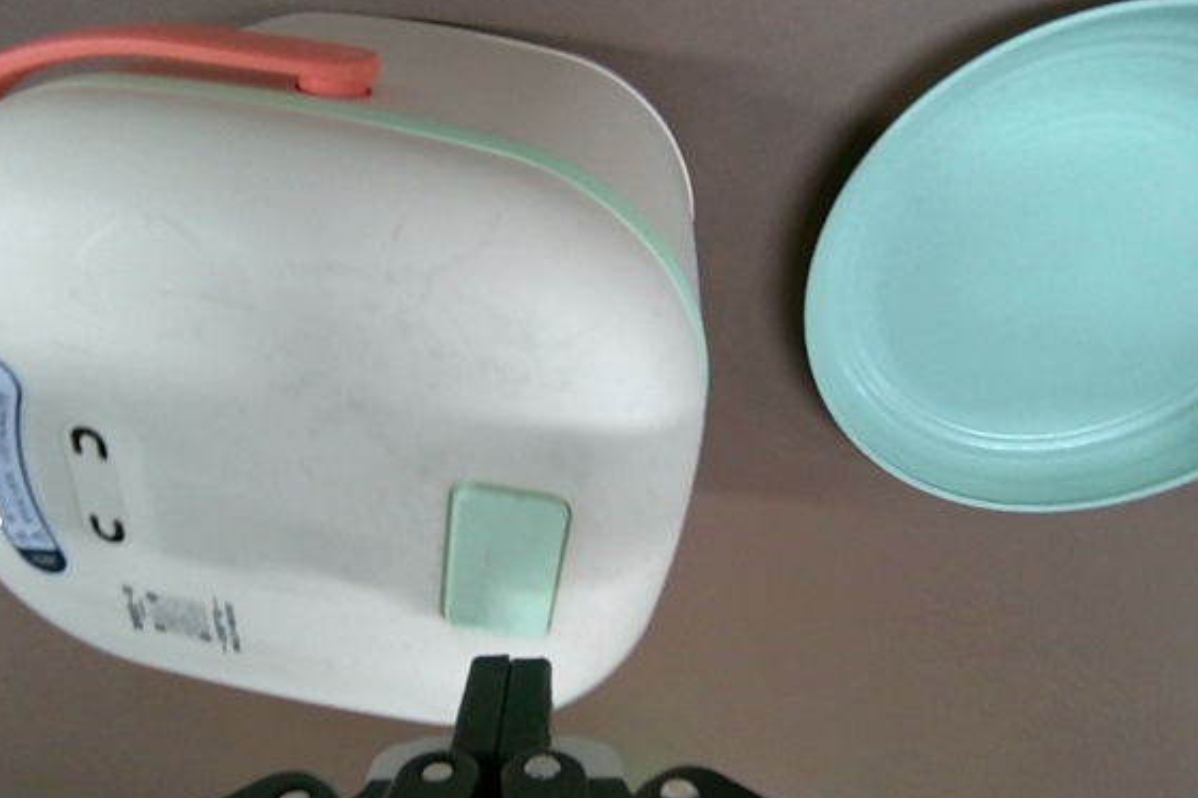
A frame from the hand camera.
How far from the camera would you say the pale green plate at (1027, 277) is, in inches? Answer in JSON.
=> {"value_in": 12}
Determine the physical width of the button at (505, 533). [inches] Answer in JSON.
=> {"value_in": 1}
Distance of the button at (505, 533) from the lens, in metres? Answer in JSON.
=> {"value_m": 0.18}
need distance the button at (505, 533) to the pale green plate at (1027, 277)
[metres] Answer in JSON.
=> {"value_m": 0.25}
